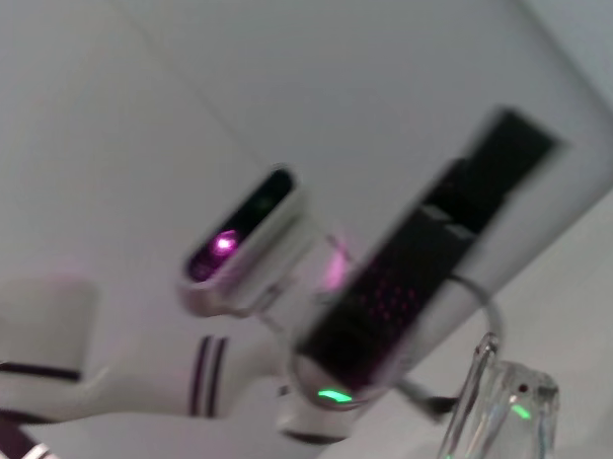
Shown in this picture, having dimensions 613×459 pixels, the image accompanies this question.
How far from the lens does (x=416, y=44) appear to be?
714 millimetres

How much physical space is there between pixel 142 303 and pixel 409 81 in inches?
16.22

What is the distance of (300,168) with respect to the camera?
0.727m

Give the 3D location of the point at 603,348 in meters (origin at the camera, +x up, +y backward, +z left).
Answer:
(-0.109, -0.566, -0.272)

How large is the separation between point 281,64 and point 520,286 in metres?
0.404

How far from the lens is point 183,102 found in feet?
2.297

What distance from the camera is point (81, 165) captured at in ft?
2.303

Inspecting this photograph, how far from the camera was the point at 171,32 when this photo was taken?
0.684 metres

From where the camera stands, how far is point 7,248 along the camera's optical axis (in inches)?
27.99

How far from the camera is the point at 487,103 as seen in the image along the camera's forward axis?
29.04 inches

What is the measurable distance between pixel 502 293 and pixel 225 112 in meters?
0.418

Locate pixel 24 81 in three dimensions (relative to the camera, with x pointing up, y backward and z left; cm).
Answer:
(16.2, -67.9, 30.8)

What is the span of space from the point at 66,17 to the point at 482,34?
18.39 inches

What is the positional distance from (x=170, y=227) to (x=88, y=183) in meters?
0.103

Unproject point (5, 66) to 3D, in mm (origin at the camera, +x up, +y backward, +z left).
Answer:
(177, -673, 326)

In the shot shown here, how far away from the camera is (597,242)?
0.732 m

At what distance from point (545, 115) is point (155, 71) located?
1.522 ft

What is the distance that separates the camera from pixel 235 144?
2.344ft
